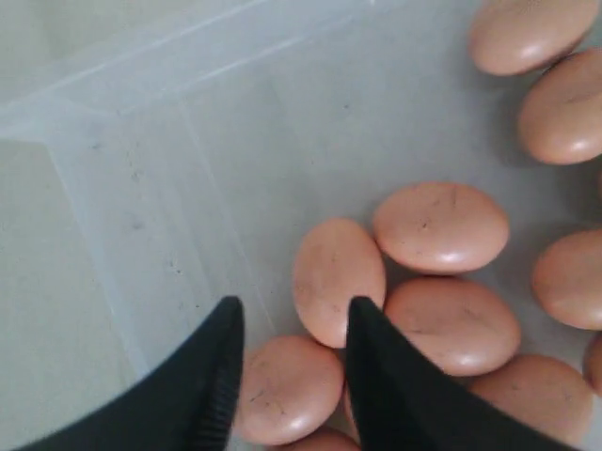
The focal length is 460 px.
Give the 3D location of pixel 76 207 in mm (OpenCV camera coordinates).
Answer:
(-120, 1, 252)

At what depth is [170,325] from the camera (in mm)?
245

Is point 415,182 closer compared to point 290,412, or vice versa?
point 290,412

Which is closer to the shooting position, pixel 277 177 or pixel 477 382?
pixel 477 382

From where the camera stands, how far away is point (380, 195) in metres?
0.239

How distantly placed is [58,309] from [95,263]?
3.2cm

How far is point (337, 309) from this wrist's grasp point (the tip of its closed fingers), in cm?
7.8

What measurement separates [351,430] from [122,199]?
0.541 feet

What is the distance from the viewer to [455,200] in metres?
0.192

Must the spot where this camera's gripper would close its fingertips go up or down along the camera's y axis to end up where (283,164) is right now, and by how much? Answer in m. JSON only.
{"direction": "up", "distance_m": 0.054}

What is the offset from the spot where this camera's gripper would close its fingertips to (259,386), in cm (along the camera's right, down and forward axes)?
(-1.6, 4.4, 7.4)

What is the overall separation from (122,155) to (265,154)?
3.04 inches

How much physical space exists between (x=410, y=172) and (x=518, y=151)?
0.054 m

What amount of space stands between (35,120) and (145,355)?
141mm

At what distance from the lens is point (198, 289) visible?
24.5cm

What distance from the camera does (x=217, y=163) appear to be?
0.246 metres

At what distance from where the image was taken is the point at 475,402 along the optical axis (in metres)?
0.074

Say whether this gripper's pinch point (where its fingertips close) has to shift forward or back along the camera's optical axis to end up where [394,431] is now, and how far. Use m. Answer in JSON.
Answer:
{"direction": "back", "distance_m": 0.050}

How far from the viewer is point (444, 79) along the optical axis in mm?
239

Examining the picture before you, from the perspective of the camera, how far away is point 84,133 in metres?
0.252

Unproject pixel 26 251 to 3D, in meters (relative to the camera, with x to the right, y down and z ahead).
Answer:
(-0.148, 0.024, 0.253)

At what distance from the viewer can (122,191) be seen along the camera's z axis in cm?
25.0

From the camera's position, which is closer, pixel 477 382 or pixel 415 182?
pixel 477 382

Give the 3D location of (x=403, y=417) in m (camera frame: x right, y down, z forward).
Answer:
(0.015, 0.031, 0.069)

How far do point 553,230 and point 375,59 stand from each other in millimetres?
123
